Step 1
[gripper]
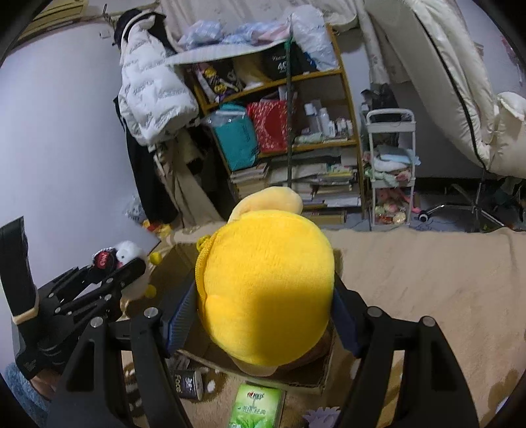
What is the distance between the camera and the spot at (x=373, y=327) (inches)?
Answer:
about 2.4 in
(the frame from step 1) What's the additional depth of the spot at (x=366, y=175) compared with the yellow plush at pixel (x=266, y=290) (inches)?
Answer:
about 25.4 in
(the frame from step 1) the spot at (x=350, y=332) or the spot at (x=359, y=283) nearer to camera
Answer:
the spot at (x=350, y=332)
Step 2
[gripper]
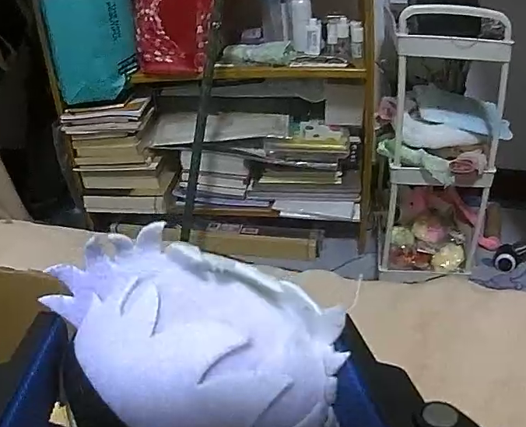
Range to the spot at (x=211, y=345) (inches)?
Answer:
about 3.7 in
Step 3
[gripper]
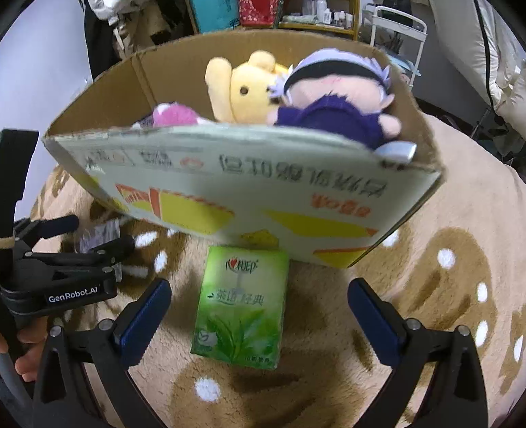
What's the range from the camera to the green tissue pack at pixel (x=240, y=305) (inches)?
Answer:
about 4.4 in
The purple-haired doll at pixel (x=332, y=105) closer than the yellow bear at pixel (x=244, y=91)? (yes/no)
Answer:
yes
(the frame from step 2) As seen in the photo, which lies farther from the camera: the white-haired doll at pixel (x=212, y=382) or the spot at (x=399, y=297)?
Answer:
the spot at (x=399, y=297)
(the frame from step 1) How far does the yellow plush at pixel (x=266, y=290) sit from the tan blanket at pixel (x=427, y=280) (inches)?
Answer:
about 11.7 in
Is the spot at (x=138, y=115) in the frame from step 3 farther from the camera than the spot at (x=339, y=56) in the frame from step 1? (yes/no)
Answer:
no
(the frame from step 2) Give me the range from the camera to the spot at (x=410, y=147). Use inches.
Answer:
about 31.6 in
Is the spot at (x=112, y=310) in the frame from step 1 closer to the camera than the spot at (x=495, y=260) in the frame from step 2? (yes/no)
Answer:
yes
